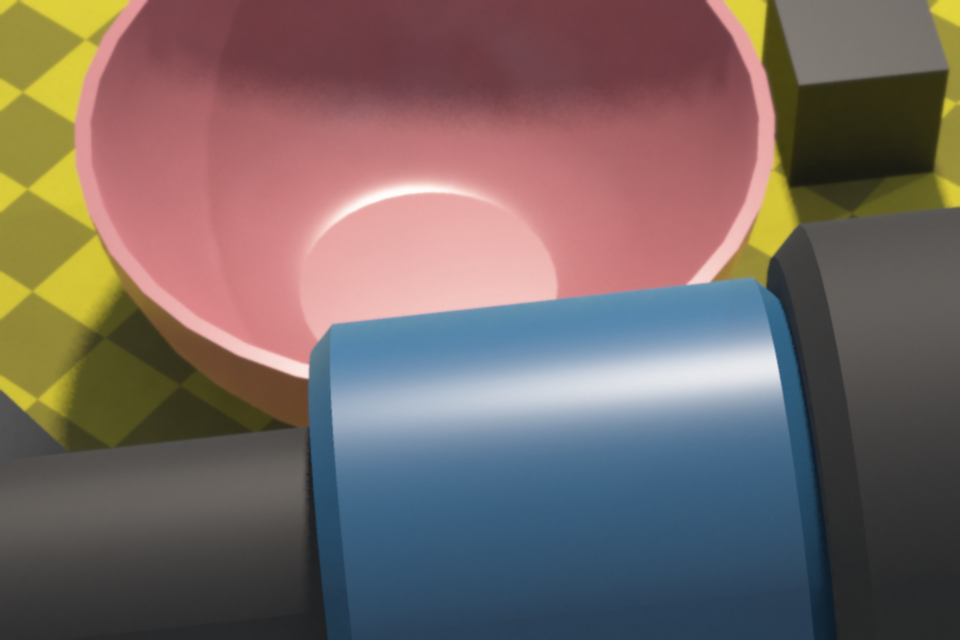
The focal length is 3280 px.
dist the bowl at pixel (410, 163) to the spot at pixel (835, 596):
310 millimetres
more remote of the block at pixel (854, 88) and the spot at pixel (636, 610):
The block at pixel (854, 88)
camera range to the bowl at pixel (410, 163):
681 millimetres
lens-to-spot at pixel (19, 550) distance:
398 millimetres
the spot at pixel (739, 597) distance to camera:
382 millimetres
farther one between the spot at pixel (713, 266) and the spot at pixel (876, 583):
The spot at pixel (713, 266)
